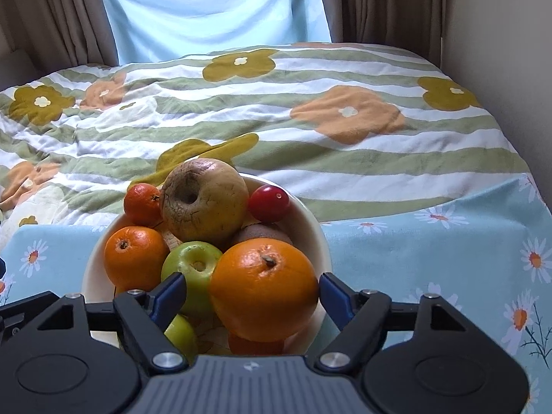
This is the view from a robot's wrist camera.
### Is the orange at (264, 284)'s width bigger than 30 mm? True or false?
True

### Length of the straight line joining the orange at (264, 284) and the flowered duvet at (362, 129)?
575 mm

